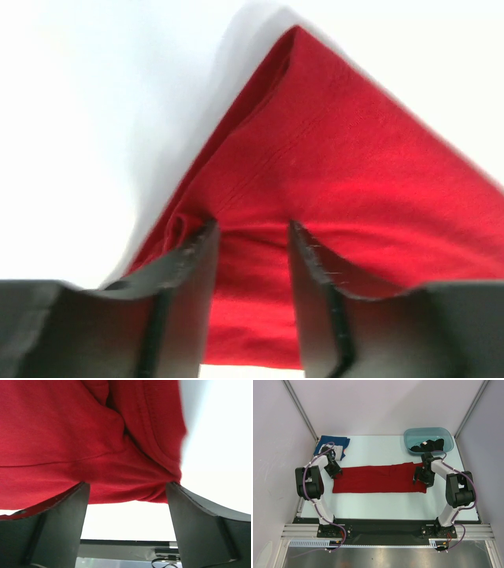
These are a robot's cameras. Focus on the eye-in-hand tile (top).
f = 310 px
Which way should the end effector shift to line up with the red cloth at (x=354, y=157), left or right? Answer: Confirmed: right.
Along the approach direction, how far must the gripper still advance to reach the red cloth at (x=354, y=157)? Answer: 2.0 centimetres ahead.
